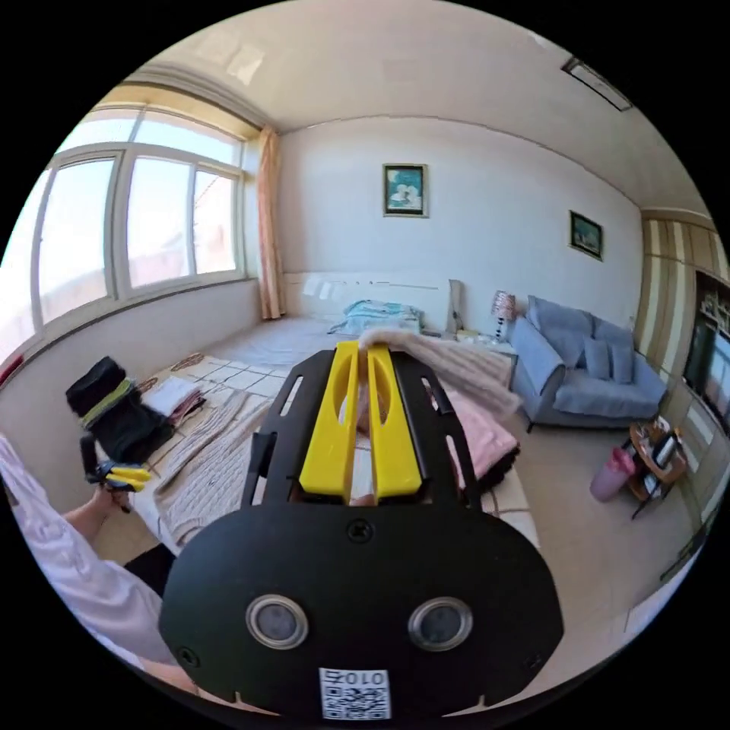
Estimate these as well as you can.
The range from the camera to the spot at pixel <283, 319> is two hundred thirty-eight centimetres.
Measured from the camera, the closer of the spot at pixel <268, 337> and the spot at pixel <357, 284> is the spot at pixel <268, 337>.
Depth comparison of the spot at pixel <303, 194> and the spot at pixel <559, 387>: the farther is the spot at pixel <303, 194>.
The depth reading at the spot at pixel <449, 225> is one hundred eighty-four centimetres.
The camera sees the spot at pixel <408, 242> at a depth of two hundred one centimetres.
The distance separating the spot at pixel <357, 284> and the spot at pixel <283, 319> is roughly ninety-six centimetres.
